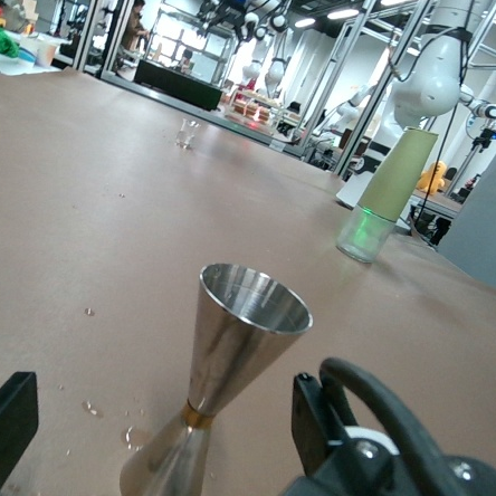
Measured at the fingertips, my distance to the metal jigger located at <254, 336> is four centimetres.
